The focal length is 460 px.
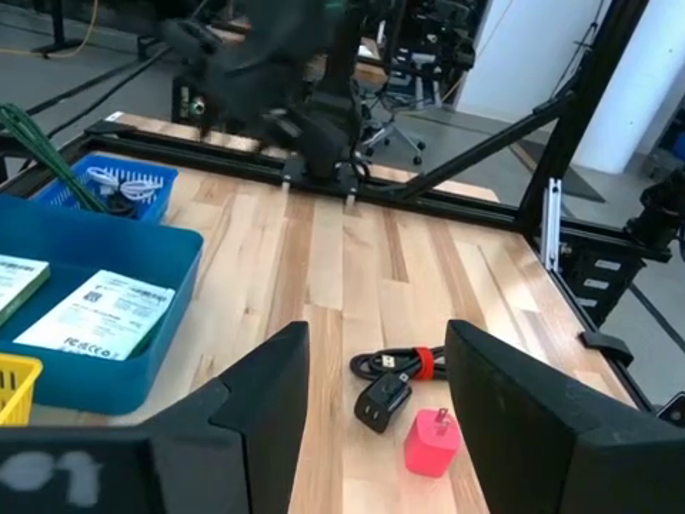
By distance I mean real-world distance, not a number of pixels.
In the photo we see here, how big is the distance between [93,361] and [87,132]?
1.820 feet

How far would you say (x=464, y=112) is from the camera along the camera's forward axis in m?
4.617

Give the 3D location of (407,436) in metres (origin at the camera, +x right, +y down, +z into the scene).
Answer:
(0.056, 0.154, 0.395)

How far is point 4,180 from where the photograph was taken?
627 millimetres

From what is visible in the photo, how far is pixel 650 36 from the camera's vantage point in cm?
391.9

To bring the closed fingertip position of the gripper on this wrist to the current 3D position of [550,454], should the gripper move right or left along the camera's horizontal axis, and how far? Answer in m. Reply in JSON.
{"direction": "right", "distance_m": 0.020}

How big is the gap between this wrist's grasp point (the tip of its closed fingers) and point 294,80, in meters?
0.328

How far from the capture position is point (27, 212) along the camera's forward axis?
1.481 ft

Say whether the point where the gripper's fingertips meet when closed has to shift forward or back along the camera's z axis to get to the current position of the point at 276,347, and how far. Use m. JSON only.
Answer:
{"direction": "back", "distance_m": 0.021}

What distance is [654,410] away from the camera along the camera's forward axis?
489mm

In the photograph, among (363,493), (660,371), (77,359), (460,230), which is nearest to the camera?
(77,359)

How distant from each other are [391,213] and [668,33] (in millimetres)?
4491

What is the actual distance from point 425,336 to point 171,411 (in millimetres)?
473

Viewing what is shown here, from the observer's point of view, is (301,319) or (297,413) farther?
(301,319)

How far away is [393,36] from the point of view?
219.2 centimetres

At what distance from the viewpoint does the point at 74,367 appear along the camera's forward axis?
0.315 m

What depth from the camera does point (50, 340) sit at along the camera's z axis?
37.2 cm

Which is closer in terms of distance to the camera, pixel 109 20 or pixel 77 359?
pixel 77 359

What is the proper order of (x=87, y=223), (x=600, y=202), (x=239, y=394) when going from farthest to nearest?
1. (x=600, y=202)
2. (x=87, y=223)
3. (x=239, y=394)

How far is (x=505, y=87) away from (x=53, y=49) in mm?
4174

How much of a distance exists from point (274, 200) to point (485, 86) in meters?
4.363

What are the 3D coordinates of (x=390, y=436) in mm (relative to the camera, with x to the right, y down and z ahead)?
(41, 153, 392)

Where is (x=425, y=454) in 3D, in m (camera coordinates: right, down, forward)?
(0.065, 0.153, 0.356)

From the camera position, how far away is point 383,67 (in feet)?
6.859

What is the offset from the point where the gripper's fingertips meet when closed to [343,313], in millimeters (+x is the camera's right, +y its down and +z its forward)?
(-9, 43, 410)

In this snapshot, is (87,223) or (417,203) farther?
(417,203)

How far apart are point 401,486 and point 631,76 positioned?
15.978 feet
